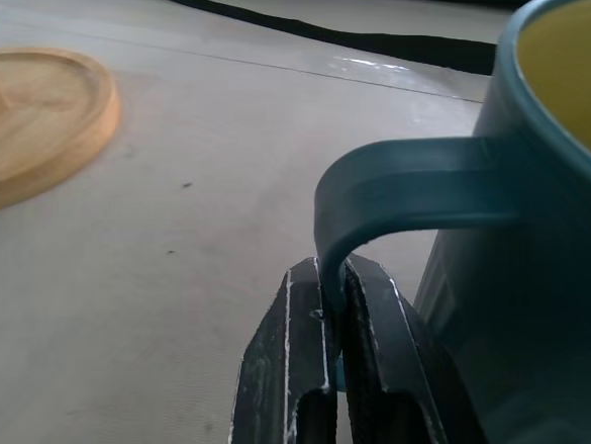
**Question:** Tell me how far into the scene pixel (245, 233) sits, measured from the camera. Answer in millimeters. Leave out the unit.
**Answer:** 162

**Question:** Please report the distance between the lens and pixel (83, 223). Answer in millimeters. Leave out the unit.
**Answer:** 165

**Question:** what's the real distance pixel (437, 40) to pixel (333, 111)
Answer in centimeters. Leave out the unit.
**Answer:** 9.5

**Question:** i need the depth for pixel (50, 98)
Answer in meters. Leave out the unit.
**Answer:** 0.210

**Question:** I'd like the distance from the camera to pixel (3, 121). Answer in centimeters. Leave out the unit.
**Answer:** 19.3

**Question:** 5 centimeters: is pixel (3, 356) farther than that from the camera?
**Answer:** Yes.

